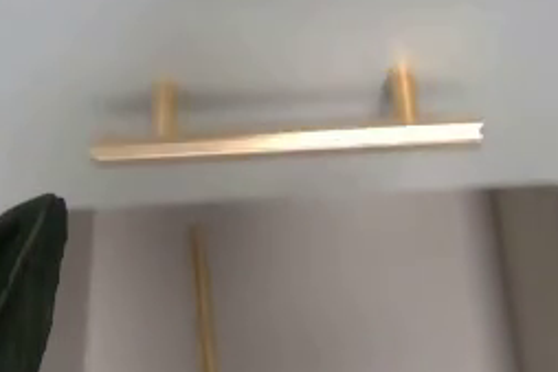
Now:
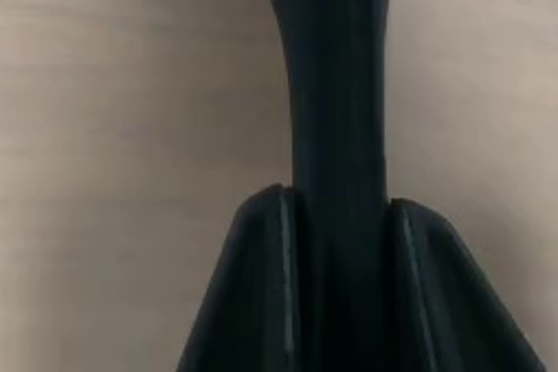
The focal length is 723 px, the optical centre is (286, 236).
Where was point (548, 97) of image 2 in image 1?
out of view
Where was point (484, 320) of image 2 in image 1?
on the gripper
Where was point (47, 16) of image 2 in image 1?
out of view
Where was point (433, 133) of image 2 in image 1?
out of view
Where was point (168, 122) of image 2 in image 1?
out of view
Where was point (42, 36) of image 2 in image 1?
out of view
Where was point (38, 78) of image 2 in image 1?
out of view
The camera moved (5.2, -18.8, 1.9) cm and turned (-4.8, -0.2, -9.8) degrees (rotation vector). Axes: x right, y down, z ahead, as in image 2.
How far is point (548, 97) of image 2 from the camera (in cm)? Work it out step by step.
Same point in image 1: out of view, so can't triangulate
Depth by eye ≈ 19.4 cm
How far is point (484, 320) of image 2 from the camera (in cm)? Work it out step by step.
Same point in image 1: it moves with the camera, so can't triangulate
Depth by eye ≈ 10.6 cm
